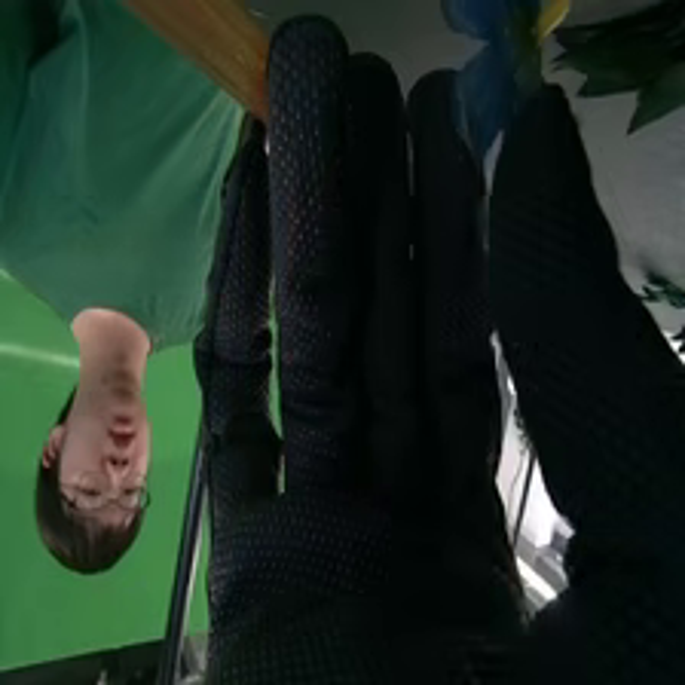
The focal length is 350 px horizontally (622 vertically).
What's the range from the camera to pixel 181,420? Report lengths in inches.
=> 51.9
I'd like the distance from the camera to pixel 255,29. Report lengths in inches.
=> 8.0
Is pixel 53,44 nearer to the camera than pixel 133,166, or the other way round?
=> pixel 53,44
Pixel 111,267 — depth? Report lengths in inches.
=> 24.3
